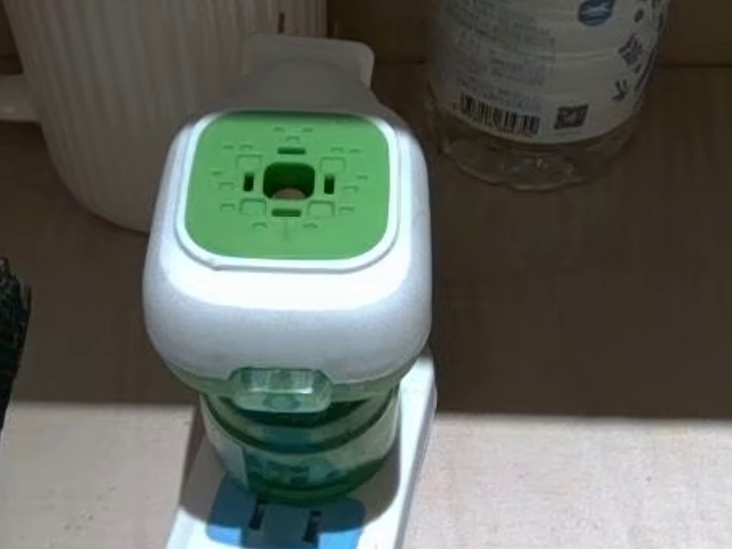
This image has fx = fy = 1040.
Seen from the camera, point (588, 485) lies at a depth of 28.4 cm.
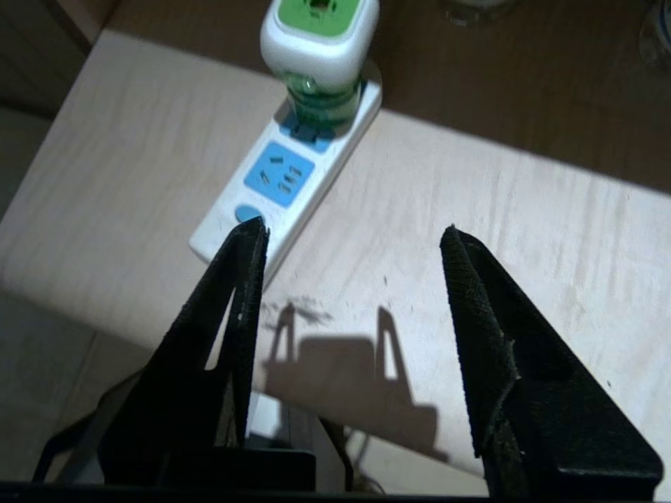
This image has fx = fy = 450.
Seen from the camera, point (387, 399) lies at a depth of 29.0 cm.
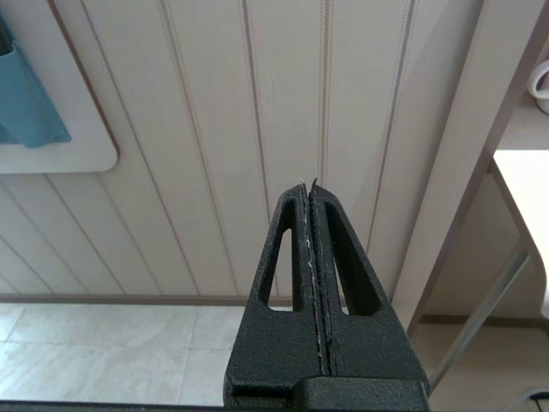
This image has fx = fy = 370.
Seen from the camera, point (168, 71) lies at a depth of 63.6 cm.
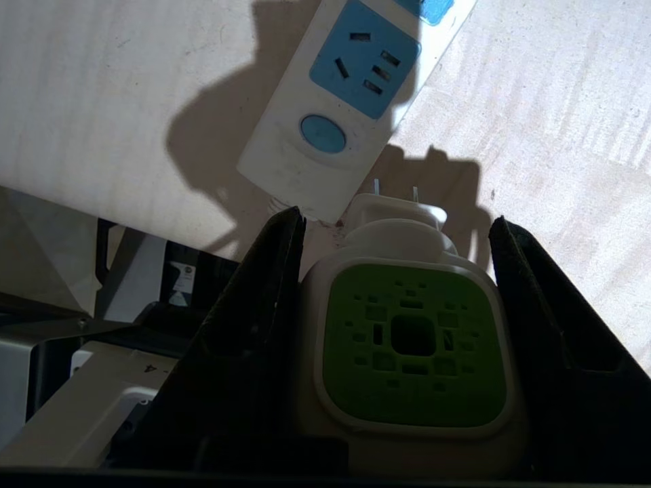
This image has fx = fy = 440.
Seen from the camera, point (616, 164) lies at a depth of 21.2 cm.
